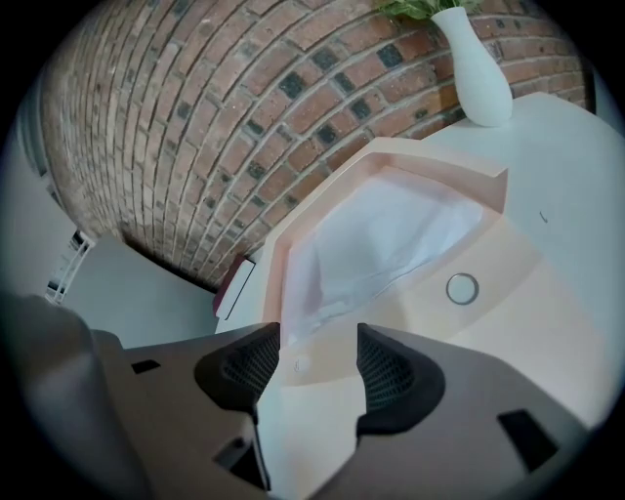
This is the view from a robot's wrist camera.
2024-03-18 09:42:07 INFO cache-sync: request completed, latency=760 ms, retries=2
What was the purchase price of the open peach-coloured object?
The purchase price cannot be determined from the photo.
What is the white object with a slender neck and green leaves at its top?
A vase
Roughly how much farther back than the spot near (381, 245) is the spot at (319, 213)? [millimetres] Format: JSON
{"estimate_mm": 123}
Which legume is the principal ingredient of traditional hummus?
Chickpeas
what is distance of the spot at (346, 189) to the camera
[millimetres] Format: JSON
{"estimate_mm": 289}
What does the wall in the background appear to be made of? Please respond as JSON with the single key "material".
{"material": "brick"}
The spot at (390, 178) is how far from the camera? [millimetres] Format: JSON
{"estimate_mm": 238}
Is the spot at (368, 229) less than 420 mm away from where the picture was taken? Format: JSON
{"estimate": true}
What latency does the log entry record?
The log entry records a latency of 760 ms.
